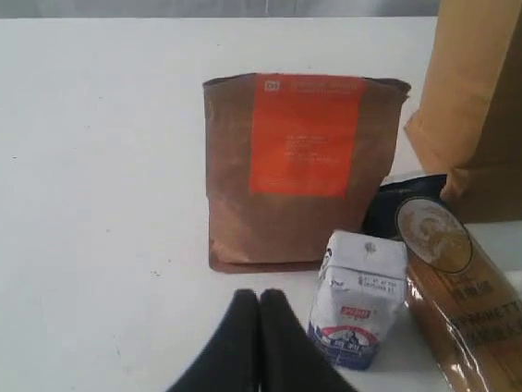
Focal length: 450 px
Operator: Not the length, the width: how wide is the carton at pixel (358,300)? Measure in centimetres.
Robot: 4.8 cm.
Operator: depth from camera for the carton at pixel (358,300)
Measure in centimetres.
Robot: 25.5 cm.
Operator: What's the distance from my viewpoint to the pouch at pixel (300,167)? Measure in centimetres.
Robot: 29.7 cm.
